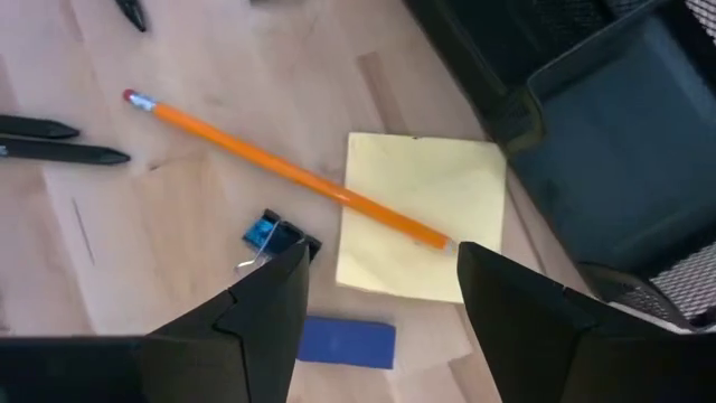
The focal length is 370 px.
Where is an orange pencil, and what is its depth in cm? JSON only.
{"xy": [431, 236], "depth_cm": 17.0}
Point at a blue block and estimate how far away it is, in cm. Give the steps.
Position in the image: (339, 341)
Opposite edges: (345, 363), (349, 320)
Size in the image = sqrt((349 - 345)^2 + (363 - 320)^2) = 43 px
True size: about 2.0 cm
Distance = focal length * true size / size in the image = 370 * 2.0 / 43 = 17.2 cm
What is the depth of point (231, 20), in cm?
18.9
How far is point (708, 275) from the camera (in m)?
0.17
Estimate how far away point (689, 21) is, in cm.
16.7
